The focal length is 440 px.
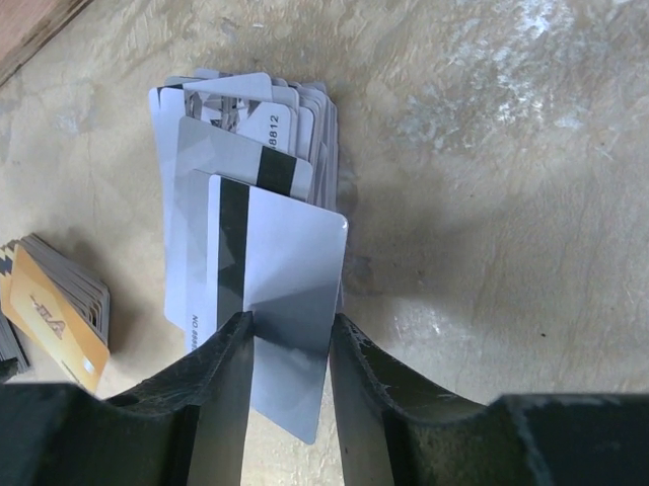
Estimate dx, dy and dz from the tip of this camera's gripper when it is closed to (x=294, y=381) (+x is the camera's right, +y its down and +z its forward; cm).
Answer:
(0.1, 1.8, 0.0)

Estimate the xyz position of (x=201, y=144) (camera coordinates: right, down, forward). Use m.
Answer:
(-0.041, -0.033, 0.143)

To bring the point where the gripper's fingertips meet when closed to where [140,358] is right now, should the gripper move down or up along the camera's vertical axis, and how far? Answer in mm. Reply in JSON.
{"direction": "down", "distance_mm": 42}

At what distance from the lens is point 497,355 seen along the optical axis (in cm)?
14.9

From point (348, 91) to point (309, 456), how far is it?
165mm

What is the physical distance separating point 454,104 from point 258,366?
4.22 inches

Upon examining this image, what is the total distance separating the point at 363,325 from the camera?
17.2 centimetres

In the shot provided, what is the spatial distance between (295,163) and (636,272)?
0.10 meters

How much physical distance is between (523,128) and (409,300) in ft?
0.22

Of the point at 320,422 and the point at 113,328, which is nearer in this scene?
the point at 320,422

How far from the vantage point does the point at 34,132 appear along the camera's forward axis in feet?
0.81

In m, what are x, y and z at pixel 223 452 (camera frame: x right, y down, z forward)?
(-0.020, 0.041, 0.084)

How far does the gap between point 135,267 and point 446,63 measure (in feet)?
0.61

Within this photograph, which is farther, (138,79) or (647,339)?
(138,79)

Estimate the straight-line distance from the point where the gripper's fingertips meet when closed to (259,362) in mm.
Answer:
20

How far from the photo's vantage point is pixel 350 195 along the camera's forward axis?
0.16 m

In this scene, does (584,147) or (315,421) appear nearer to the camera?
(584,147)

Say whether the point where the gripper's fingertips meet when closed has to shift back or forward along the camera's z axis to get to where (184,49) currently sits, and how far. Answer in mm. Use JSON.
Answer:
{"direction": "forward", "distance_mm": 30}

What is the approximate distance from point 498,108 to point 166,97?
0.10 meters

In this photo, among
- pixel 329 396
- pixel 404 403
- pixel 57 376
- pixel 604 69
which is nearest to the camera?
pixel 404 403

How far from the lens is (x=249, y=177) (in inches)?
5.38

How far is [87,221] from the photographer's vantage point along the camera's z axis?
24.6 centimetres

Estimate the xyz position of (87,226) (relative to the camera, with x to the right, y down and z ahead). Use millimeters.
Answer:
(-138, -10, 247)

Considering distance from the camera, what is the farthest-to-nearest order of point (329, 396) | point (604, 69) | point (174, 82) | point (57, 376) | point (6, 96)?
point (57, 376), point (6, 96), point (329, 396), point (174, 82), point (604, 69)

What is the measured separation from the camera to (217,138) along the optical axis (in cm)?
13.9

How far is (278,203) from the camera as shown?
131 millimetres

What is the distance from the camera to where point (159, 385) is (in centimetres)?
7.9
